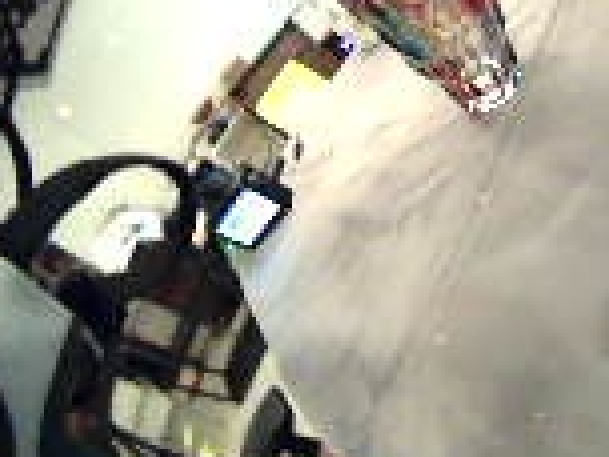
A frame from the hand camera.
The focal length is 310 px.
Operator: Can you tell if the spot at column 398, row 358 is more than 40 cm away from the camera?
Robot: no
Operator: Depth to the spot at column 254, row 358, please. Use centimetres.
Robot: It's roughly 269.9 cm from the lens.
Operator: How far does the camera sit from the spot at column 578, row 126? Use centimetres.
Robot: Depth: 15.4 cm.
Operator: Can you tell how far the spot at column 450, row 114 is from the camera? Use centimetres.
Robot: About 28.4 cm.
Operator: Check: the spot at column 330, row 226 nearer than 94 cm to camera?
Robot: yes
